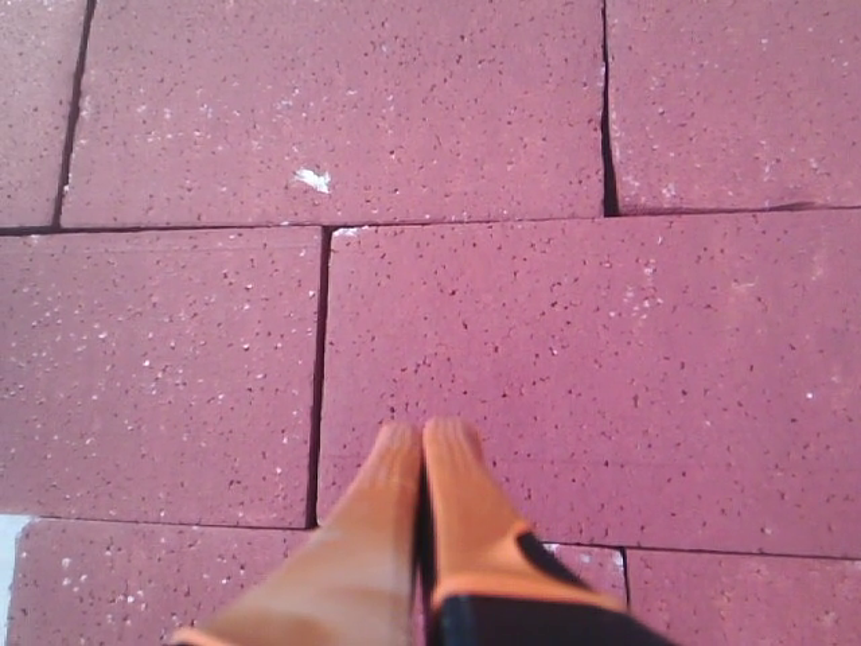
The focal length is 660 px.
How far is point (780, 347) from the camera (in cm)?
23.3
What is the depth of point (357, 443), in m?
0.25
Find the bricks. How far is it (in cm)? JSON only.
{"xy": [592, 362], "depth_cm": 24.3}
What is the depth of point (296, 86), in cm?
29.1
